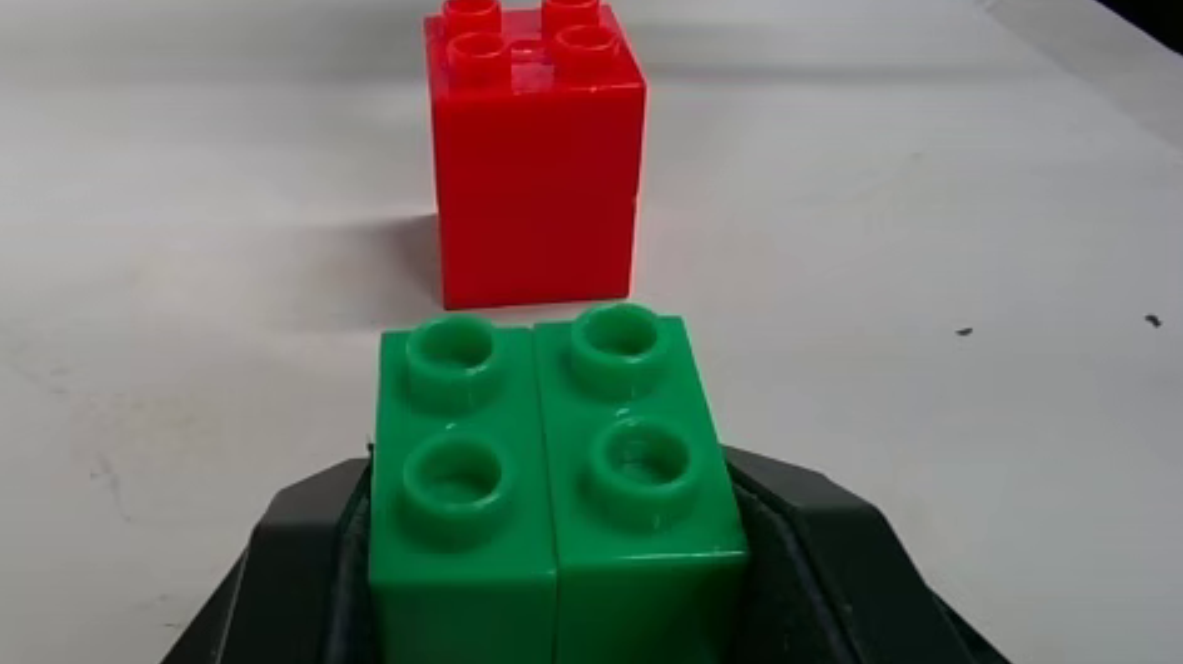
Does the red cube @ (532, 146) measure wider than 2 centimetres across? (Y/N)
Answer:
Y
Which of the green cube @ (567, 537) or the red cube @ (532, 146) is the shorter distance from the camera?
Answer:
The green cube
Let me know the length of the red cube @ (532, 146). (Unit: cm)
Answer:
4.8 centimetres
